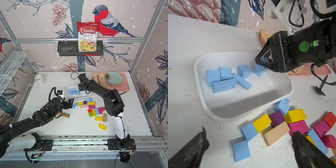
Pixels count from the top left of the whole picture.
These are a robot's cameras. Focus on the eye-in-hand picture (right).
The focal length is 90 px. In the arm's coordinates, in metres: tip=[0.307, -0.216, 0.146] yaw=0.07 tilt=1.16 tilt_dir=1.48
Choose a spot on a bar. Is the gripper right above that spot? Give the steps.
Bar: at (317, 141)
Going straight down, the gripper lands at: (226, 148)
Offset right in the image: about 0.242 m
Offset up in the image: about 0.020 m
Image right, in the arm's axes = (cos(yaw), sin(yaw)) = (cos(0.07), sin(0.07)) = (0.998, 0.070)
Image up, in the arm's axes = (-sin(yaw), cos(yaw)) = (-0.070, 0.998)
Move = offset right * image right + offset up * image up = 0.242 * (0.998, 0.070) + 0.020 * (-0.070, 0.998) = (0.240, 0.037) m
New position = tip + move = (0.307, -0.216) + (0.240, 0.037) = (0.547, -0.179) m
Distance to move = sqrt(0.240^2 + 0.037^2) = 0.243 m
Lined up (within 0.02 m)? 0.243 >= 0.02, so no
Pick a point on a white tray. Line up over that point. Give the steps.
White tray: at (200, 93)
Going straight down, the gripper lands at: (226, 148)
Offset right in the image: about -0.069 m
Offset up in the image: about 0.073 m
Image right, in the arm's axes = (cos(yaw), sin(yaw)) = (cos(0.07), sin(0.07)) = (0.998, 0.070)
Image up, in the arm's axes = (-sin(yaw), cos(yaw)) = (-0.070, 0.998)
Move = offset right * image right + offset up * image up = -0.069 * (0.998, 0.070) + 0.073 * (-0.070, 0.998) = (-0.074, 0.068) m
New position = tip + move = (0.307, -0.216) + (-0.074, 0.068) = (0.233, -0.148) m
Distance to move = sqrt((-0.074)^2 + 0.068^2) = 0.100 m
Lined up before moving (within 0.02 m)? 0.100 >= 0.02, so no
